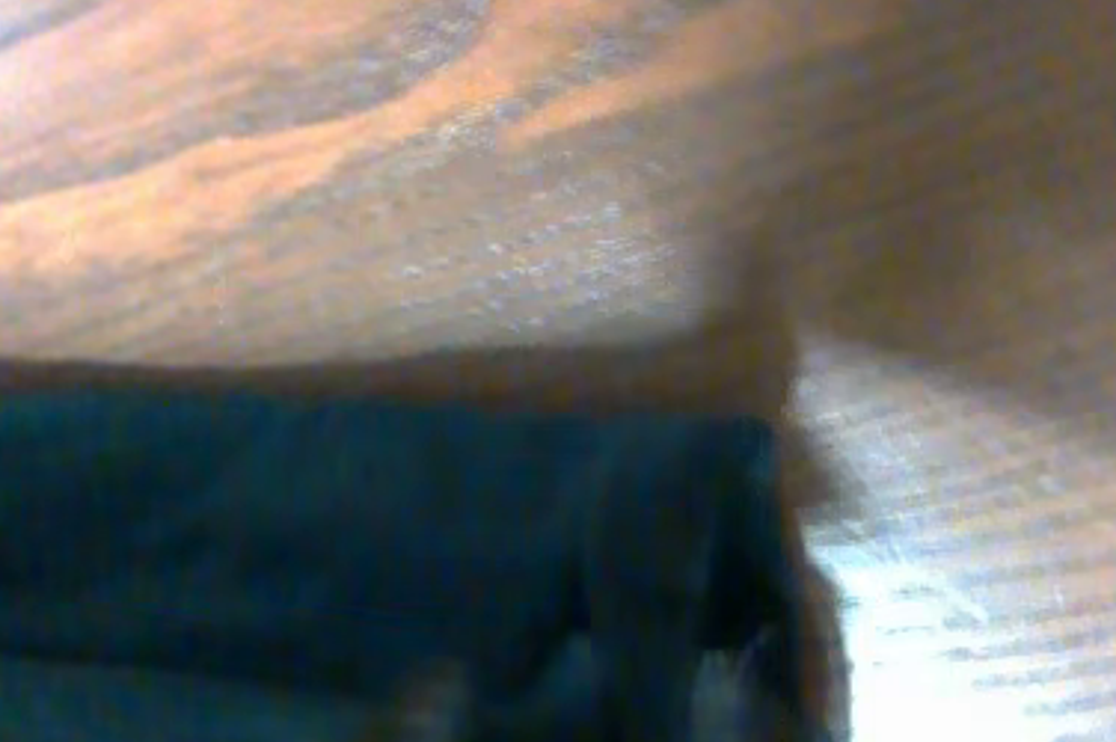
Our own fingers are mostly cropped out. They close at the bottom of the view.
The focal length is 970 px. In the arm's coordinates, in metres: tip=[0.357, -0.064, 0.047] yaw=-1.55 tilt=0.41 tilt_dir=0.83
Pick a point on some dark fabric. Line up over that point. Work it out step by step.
Dark fabric: at (40, 615)
Going straight down, the gripper lands at: (691, 551)
Gap right in the picture ≈ -0.131 m
Gap up in the picture ≈ -0.027 m
Picture right, in the arm's axes = (cos(yaw), sin(yaw)) = (cos(-1.55), sin(-1.55)) = (0.021, -1.000)
Picture up, in the arm's axes = (-sin(yaw), cos(yaw)) = (1.000, 0.021)
Move = gap right × picture right + gap up × picture up = -0.131 × (0.021, -1.000) + (-0.027) × (1.000, 0.021) = (-0.030, 0.130) m
Goal = tip + move = (0.357, -0.064) + (-0.030, 0.130) = (0.327, 0.066) m
Length of the move = √((-0.030)² + 0.130²) = 0.133 m
Already lined up (within 0.02 m)? 0.133 ≥ 0.02, so no
